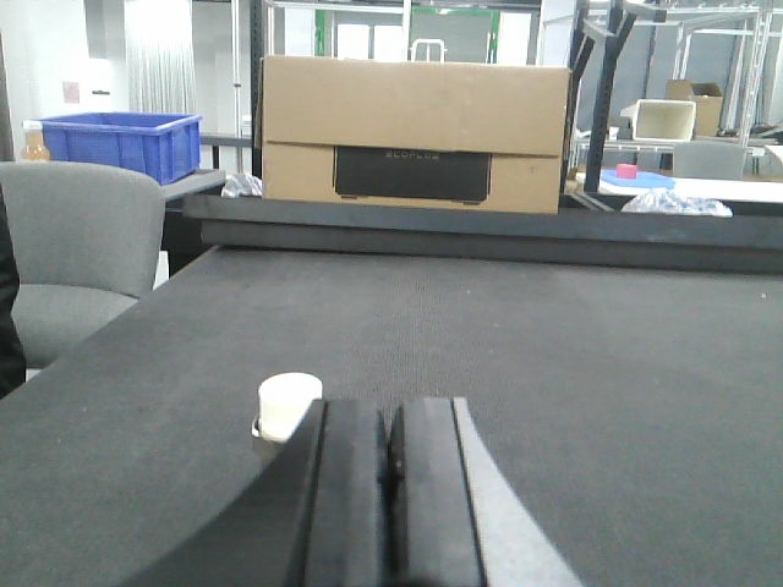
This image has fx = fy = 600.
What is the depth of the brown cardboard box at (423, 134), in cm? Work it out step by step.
True size ≈ 46.5 cm
Opposite edges: (261, 127), (562, 140)
Size in the image = √((562 − 261)² + (140 − 127)²) = 301 px
Distance from the camera = focal length × true size / size in the image = 600 × 46.5 / 301 = 92.7 cm
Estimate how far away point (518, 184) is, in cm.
91.1
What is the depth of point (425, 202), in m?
0.92
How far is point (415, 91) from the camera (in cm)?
88.7
